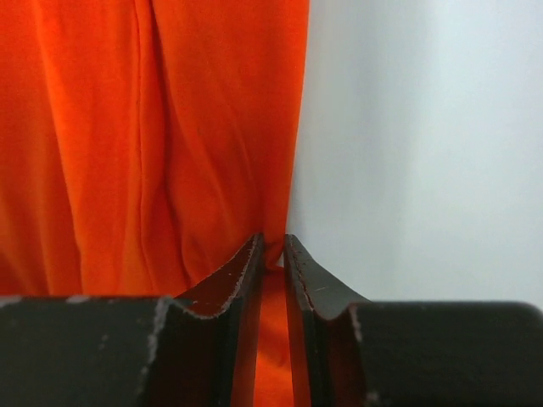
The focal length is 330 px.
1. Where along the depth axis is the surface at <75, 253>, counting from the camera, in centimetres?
16.2 centimetres from the camera.
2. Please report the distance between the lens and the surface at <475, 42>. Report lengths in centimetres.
The camera is 12.9 centimetres from the surface at <475, 42>.
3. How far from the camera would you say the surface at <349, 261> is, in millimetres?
Depth: 157 millimetres.
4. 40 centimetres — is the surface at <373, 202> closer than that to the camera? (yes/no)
Yes.
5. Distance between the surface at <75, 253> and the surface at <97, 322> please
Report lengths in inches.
Approximately 5.9 inches.
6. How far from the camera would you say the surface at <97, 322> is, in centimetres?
It's roughly 3.5 centimetres from the lens.
